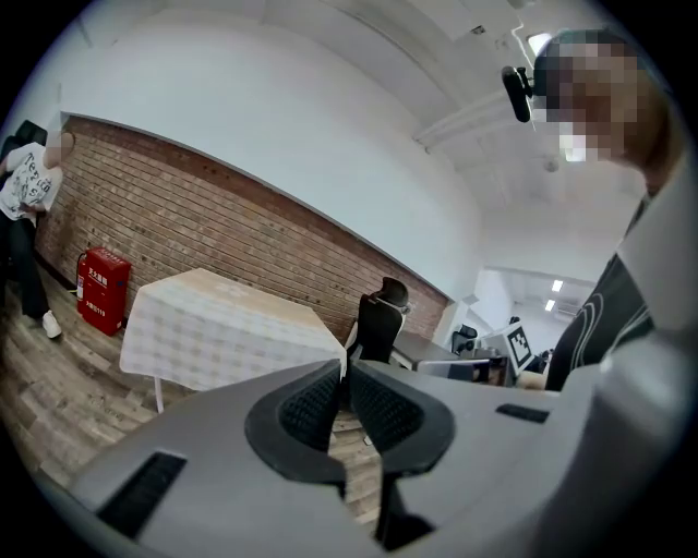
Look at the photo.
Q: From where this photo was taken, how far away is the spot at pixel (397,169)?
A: Approximately 144.0 centimeters
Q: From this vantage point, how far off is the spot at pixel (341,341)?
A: Approximately 159.1 centimeters
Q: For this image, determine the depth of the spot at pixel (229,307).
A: Approximately 57.1 centimeters
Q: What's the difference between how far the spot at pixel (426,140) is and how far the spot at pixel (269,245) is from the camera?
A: Approximately 32.0 centimeters
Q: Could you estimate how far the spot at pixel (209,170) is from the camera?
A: Approximately 84.9 centimeters
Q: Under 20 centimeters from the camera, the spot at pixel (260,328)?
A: No
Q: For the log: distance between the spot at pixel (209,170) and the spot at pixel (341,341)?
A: Approximately 184.7 centimeters
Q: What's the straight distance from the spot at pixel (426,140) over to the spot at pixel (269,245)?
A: Approximately 206.7 centimeters
